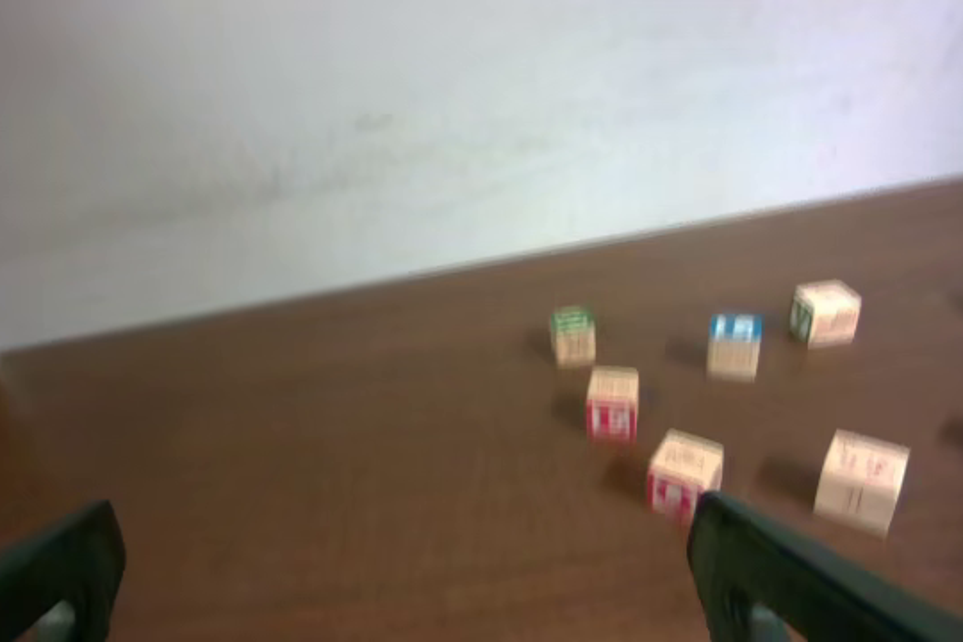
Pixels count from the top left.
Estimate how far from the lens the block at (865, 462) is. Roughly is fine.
29 cm.
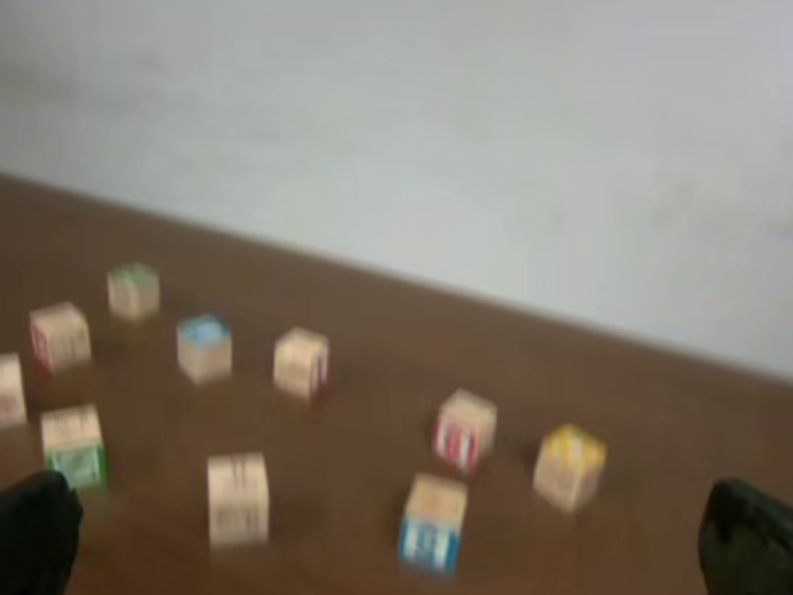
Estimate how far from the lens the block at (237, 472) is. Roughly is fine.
35 cm.
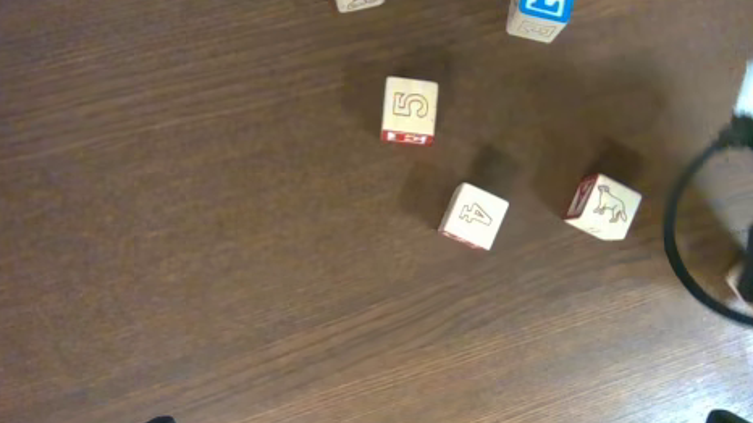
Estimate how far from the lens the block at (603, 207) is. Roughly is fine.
31 cm.
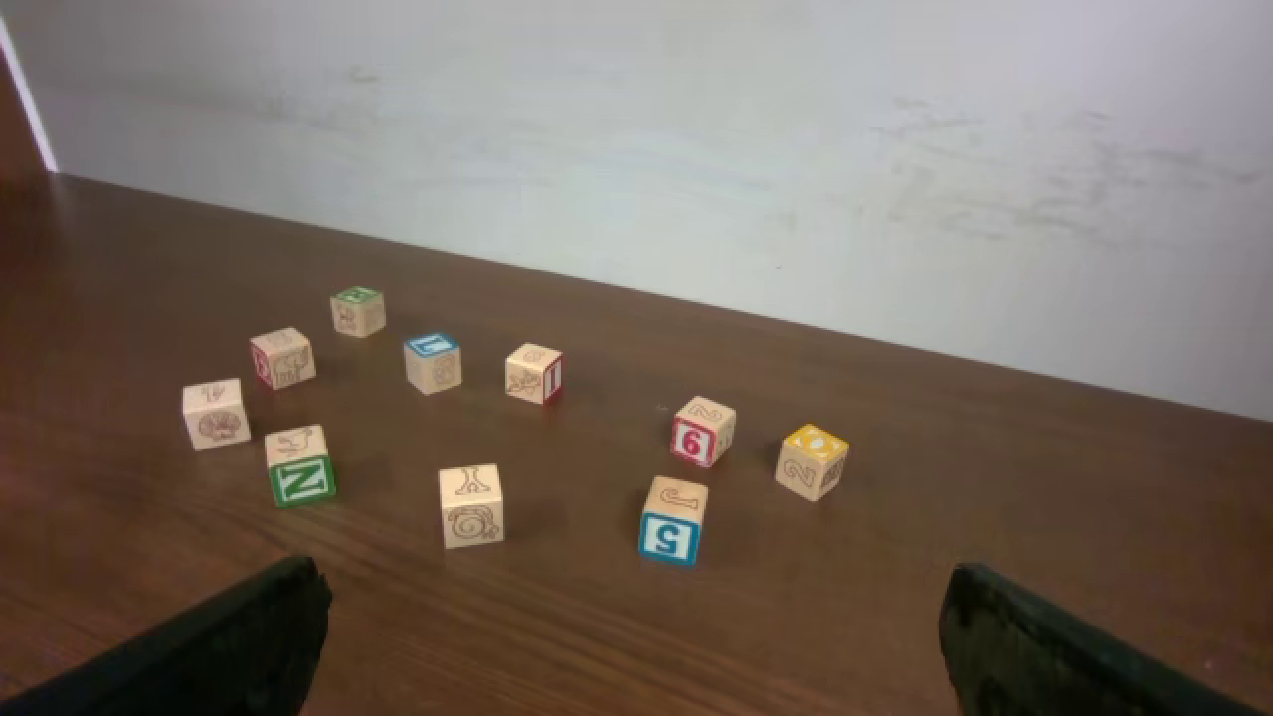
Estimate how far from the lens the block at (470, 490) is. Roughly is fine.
33 cm.
